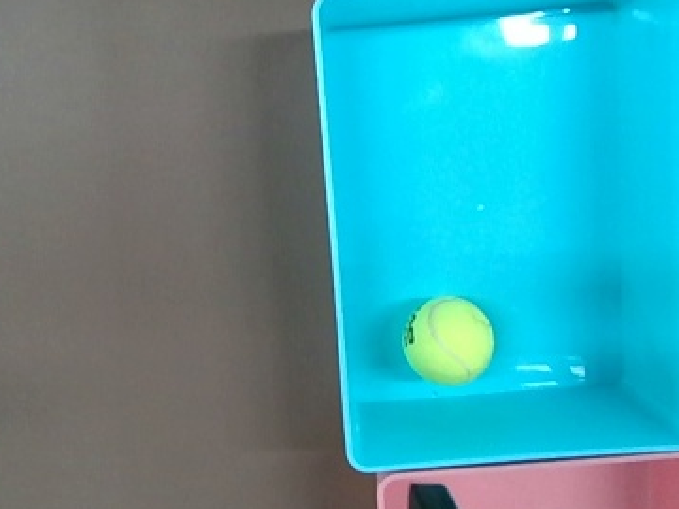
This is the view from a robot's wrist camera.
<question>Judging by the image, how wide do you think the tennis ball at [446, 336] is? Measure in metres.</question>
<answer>0.06</answer>
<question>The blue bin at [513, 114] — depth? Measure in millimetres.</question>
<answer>547</answer>
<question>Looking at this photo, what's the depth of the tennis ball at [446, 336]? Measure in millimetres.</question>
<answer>513</answer>
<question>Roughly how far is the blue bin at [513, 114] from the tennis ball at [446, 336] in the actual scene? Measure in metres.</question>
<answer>0.18</answer>
